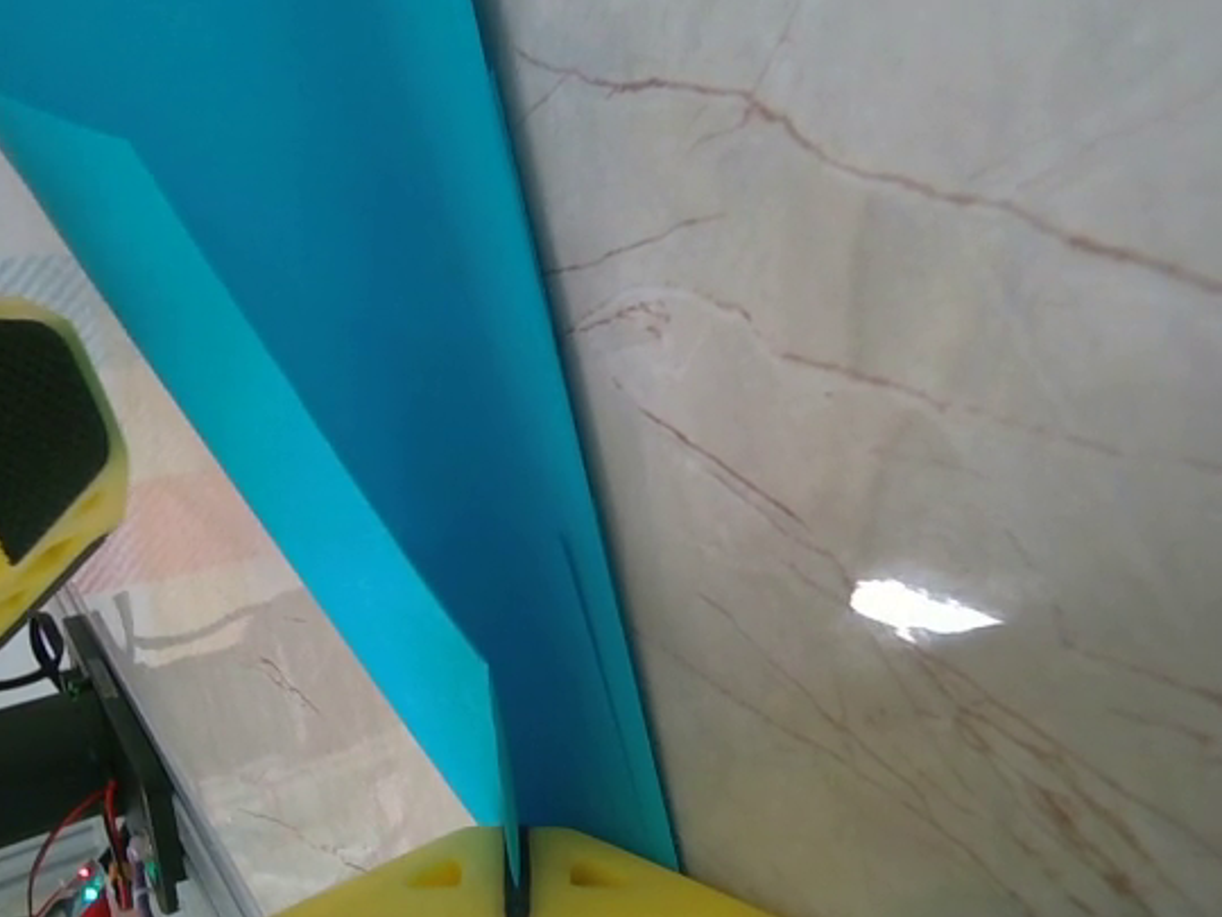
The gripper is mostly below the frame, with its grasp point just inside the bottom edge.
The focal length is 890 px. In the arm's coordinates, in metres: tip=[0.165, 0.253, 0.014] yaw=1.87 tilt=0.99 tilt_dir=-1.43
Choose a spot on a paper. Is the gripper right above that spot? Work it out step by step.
Paper: pixel (336, 288)
Spot straight below the gripper: (580, 847)
Offset right in the picture ~ -0.015 m
Offset up in the picture ~ 0.058 m
Picture right, in the arm's axes = (cos(yaw), sin(yaw)) = (cos(1.87), sin(1.87)) = (-0.295, 0.956)
Picture up, in the arm's axes = (-sin(yaw), cos(yaw)) = (-0.956, -0.295)
Move = offset right * picture right + offset up * picture up = -0.015 * (-0.295, 0.956) + 0.058 * (-0.956, -0.295) = (-0.051, -0.031) m
Goal = tip + move = (0.165, 0.253) + (-0.051, -0.031) = (0.114, 0.222) m
Distance to move = sqrt((-0.051)**2 + (-0.031)**2) = 0.060 m
Lined up (within 0.02 m)? 0.060 >= 0.02, so no
